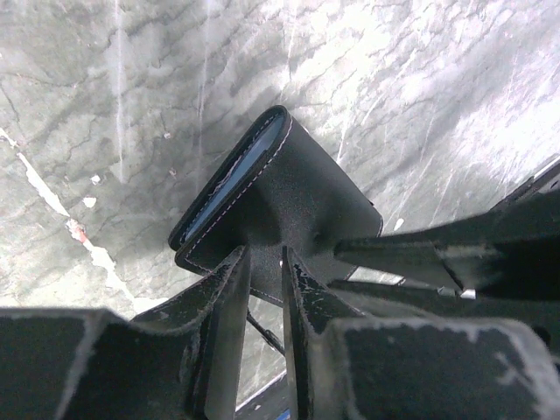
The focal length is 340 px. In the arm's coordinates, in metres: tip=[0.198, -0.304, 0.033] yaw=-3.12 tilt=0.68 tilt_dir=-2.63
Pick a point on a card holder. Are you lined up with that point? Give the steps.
Card holder: pixel (278, 192)
Going straight down, the gripper lands at: (282, 255)
Gap right in the picture ≈ 0.003 m
Gap up in the picture ≈ 0.027 m
Picture right, in the arm's axes = (cos(yaw), sin(yaw)) = (cos(-3.12), sin(-3.12)) = (-1.000, -0.022)
Picture up, in the arm's axes = (-sin(yaw), cos(yaw)) = (0.022, -1.000)
Move = gap right * picture right + gap up * picture up = 0.003 * (-1.000, -0.022) + 0.027 * (0.022, -1.000) = (-0.002, -0.027) m
New position = tip + move = (0.198, -0.304) + (-0.002, -0.027) = (0.196, -0.331) m
Distance to move = sqrt((-0.002)^2 + (-0.027)^2) = 0.027 m
Lined up (within 0.02 m)? 0.027 >= 0.02, so no
